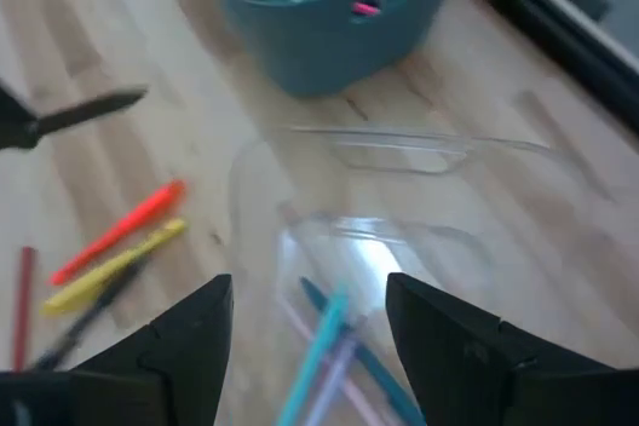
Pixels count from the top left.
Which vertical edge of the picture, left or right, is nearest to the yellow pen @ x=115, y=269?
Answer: left
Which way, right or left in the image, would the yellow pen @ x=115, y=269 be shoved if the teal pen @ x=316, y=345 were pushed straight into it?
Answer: left
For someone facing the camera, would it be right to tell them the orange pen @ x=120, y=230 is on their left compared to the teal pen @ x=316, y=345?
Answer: no
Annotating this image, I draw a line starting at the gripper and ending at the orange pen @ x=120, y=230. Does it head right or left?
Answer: left
